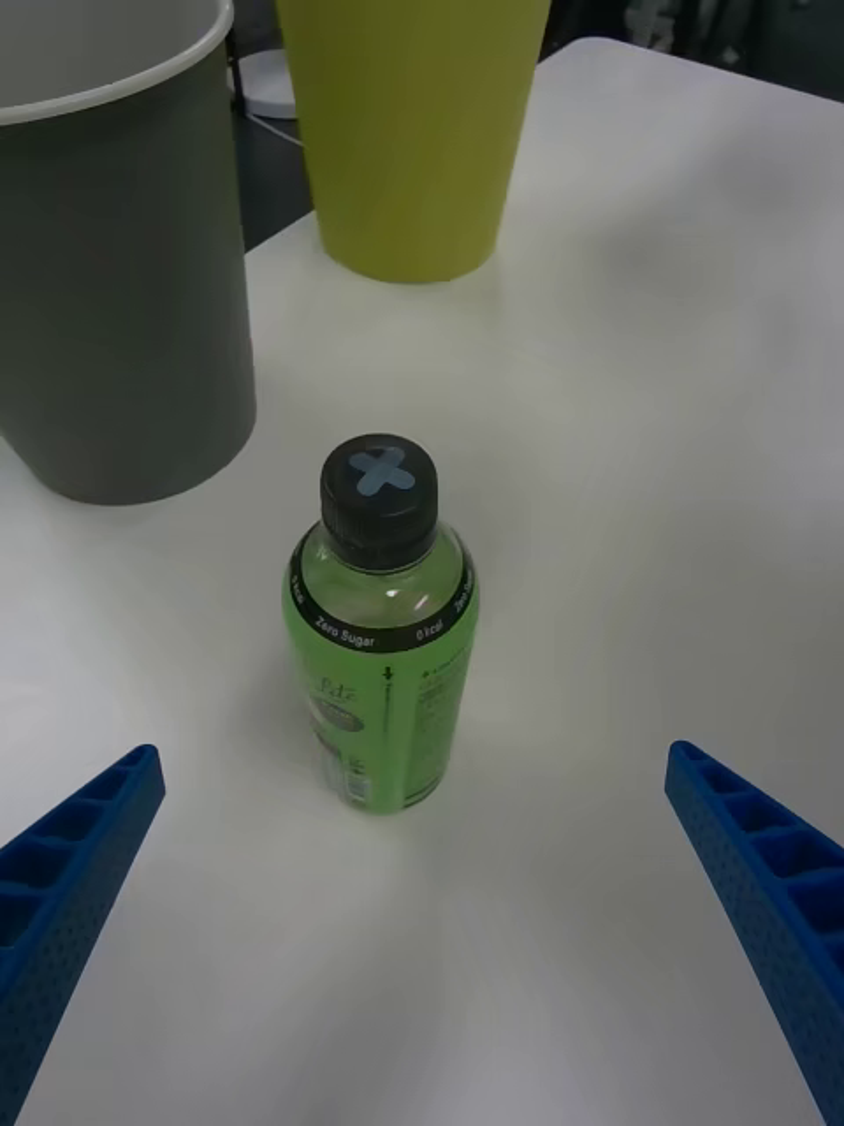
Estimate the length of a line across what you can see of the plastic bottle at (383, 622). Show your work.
Real size ≈ 5.8 cm
Edges: (293, 646), (477, 598)
Size in the image = √((477 − 293)² + (646 − 598)²) = 190 px
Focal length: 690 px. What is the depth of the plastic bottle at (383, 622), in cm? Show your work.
Depth = focal length × real size ÷ size in the image = 690 × 5.8 ÷ 190 = 21.1 cm
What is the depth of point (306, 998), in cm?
28.5
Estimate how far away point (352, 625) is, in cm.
19.4
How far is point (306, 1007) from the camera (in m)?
0.283
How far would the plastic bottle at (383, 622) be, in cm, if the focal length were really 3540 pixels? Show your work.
Depth = focal length × real size ÷ size in the image = 3540 × 5.8 ÷ 190 = 108.1 cm
